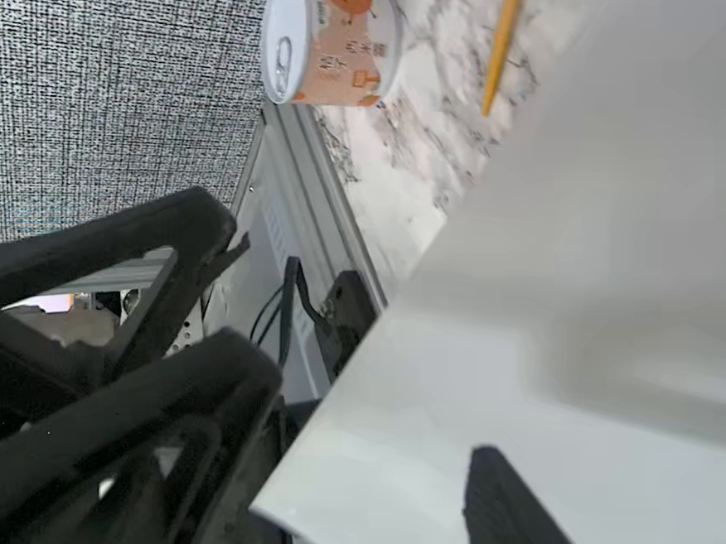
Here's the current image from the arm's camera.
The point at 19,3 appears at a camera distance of 380 millimeters.
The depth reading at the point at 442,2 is 274 millimeters.
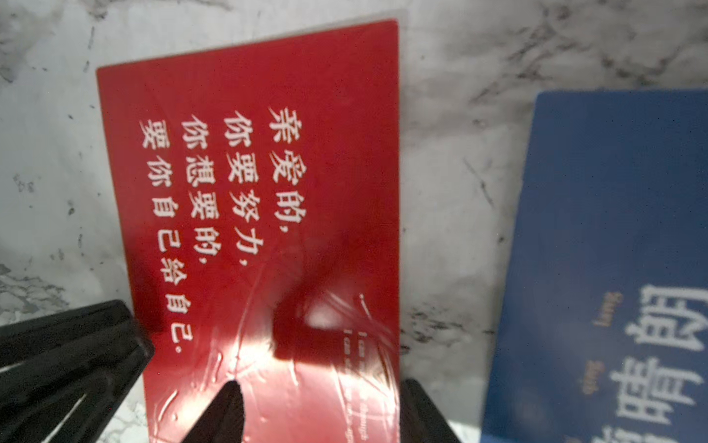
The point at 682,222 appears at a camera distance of 77 millimeters.
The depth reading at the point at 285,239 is 96 millimeters.
